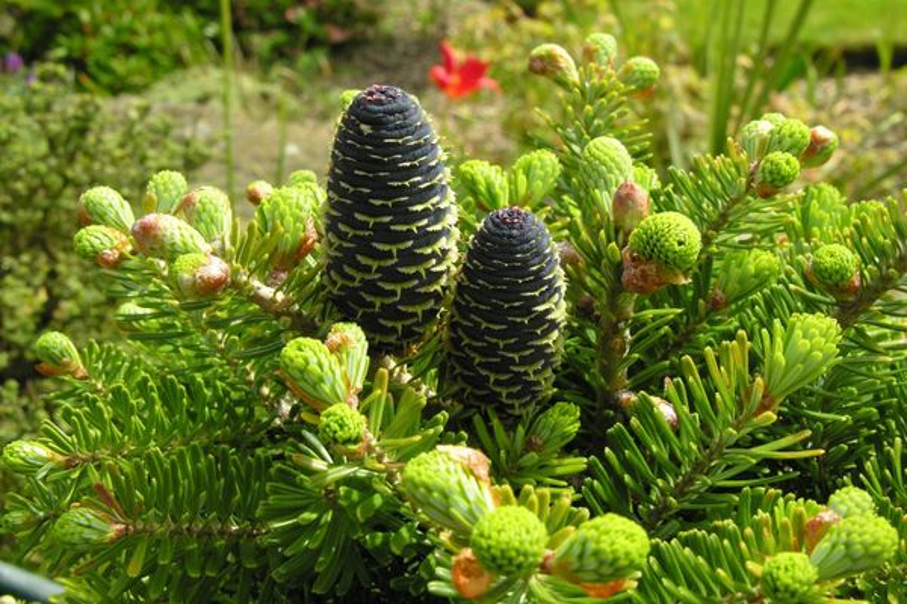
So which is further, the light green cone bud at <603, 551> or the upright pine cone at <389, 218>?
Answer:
upright pine cone
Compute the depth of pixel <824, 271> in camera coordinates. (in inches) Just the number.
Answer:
17.7
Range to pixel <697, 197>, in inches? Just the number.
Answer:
18.9
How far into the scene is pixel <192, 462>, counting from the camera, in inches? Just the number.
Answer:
18.2
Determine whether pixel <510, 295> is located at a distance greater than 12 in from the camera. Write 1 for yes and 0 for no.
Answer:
1
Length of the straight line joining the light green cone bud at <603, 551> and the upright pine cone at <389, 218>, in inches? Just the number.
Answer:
4.6
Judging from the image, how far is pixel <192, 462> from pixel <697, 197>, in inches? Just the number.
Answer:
6.5
